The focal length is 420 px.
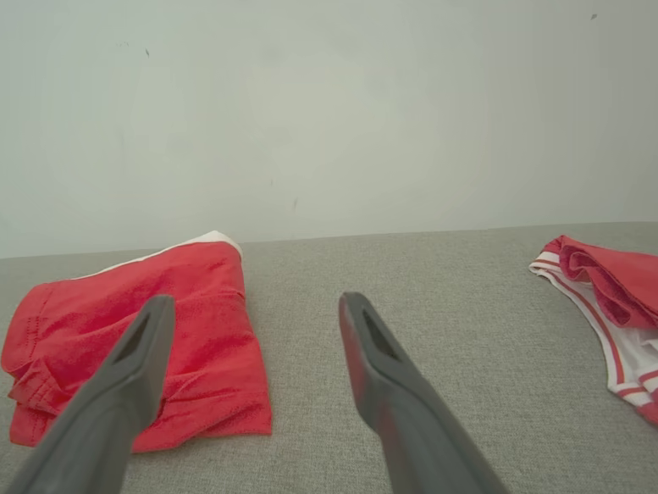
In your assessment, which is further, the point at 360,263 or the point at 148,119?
the point at 148,119

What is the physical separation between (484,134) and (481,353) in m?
0.40

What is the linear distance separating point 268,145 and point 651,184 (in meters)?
0.52

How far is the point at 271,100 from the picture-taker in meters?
0.61

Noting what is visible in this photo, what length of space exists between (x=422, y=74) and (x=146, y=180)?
0.45 m

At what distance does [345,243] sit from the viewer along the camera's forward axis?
18.79 inches

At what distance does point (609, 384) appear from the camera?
25.5 cm

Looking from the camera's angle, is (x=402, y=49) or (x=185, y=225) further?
(x=185, y=225)

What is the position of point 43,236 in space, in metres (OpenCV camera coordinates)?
(-0.549, -0.024, 0.738)

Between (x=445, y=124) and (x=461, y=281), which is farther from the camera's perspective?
(x=445, y=124)

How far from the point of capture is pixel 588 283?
342 mm

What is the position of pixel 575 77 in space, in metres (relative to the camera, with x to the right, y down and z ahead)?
(0.297, -0.205, 0.570)

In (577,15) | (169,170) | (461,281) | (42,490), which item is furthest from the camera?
(169,170)

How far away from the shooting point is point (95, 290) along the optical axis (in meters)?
0.27

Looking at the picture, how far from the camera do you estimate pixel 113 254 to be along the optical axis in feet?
1.70

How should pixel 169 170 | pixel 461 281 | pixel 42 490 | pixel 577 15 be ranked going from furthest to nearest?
1. pixel 169 170
2. pixel 577 15
3. pixel 461 281
4. pixel 42 490

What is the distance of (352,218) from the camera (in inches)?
26.18

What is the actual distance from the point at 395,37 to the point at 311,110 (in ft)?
0.45

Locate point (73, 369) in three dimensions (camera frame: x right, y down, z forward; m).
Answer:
(-0.155, 0.073, 0.227)

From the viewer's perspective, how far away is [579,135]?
0.59m

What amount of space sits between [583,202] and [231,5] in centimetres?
54.5

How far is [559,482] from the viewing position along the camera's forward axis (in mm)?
203
